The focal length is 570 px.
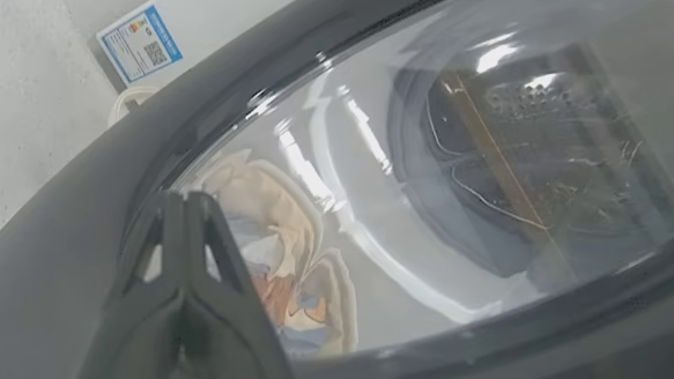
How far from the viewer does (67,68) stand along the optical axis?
706 millimetres

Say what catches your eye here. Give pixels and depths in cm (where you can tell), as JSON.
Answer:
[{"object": "small blue label", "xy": [140, 45], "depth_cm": 62.0}, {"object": "door", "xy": [7, 344]}]

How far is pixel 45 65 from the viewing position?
679mm

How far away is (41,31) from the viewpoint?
0.681 m

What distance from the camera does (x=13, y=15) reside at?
2.137ft
